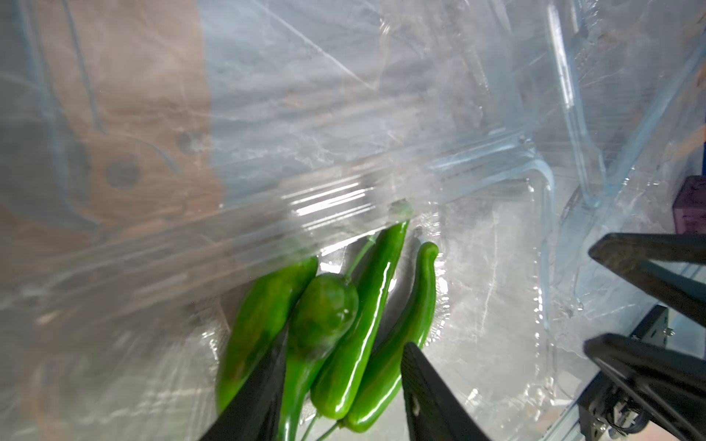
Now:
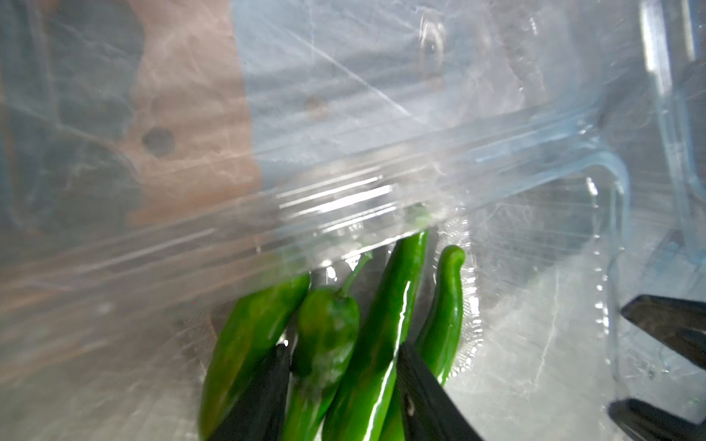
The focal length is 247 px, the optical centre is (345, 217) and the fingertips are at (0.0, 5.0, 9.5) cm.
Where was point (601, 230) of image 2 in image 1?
[536, 218]
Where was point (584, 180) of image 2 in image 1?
[525, 180]
